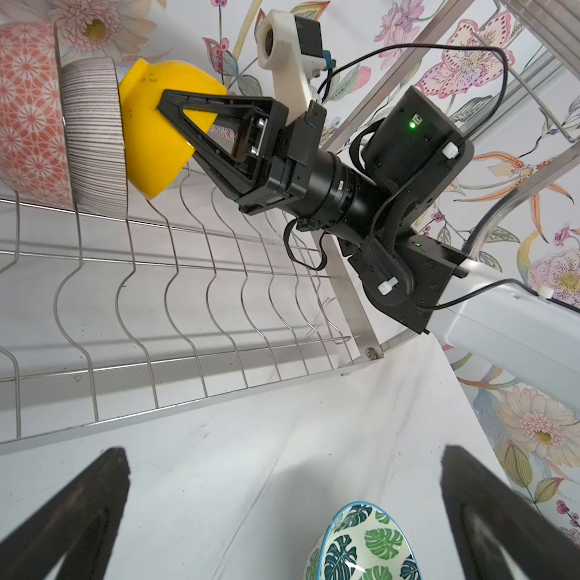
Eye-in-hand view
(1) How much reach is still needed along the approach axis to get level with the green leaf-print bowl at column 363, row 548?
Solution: About 3.8 in
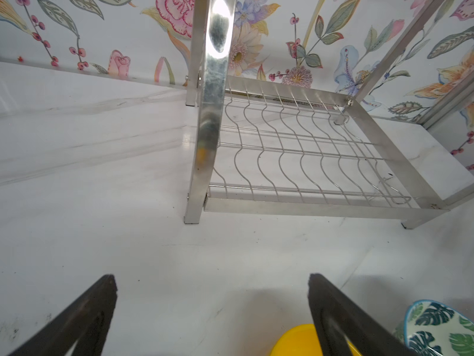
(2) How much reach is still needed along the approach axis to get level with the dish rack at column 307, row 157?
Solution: About 11.9 in
